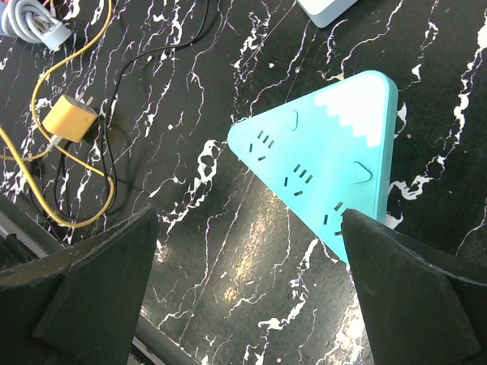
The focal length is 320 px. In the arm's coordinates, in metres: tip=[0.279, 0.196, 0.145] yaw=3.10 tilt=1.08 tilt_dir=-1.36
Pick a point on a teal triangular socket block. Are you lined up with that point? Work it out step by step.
Teal triangular socket block: at (319, 149)
Going straight down, the gripper lands at: (308, 216)
Gap right in the picture ≈ 0.014 m
Gap up in the picture ≈ 0.049 m
Picture right, in the arm's axes = (cos(yaw), sin(yaw)) = (cos(3.10), sin(3.10)) = (-0.999, 0.042)
Picture up, in the arm's axes = (-sin(yaw), cos(yaw)) = (-0.042, -0.999)
Move = gap right × picture right + gap up × picture up = 0.014 × (-0.999, 0.042) + 0.049 × (-0.042, -0.999) = (-0.016, -0.048) m
Goal = tip + move = (0.279, 0.196) + (-0.016, -0.048) = (0.263, 0.148) m
Distance to move = √((-0.016)² + (-0.048)²) = 0.051 m
Lined up (within 0.02 m)? 0.051 ≥ 0.02, so no
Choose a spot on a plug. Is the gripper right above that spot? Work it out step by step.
Plug: at (68, 121)
Going straight down, the gripper lands at: (308, 216)
Gap right in the picture ≈ -0.275 m
Gap up in the picture ≈ 0.114 m
Picture right, in the arm's axes = (cos(yaw), sin(yaw)) = (cos(3.10), sin(3.10)) = (-0.999, 0.042)
Picture up, in the arm's axes = (-sin(yaw), cos(yaw)) = (-0.042, -0.999)
Move = gap right × picture right + gap up × picture up = -0.275 × (-0.999, 0.042) + 0.114 × (-0.042, -0.999) = (0.270, -0.125) m
Goal = tip + move = (0.279, 0.196) + (0.270, -0.125) = (0.549, 0.071) m
Distance to move = √(0.270² + (-0.125)²) = 0.298 m
Lined up (within 0.02 m)? 0.298 ≥ 0.02, so no
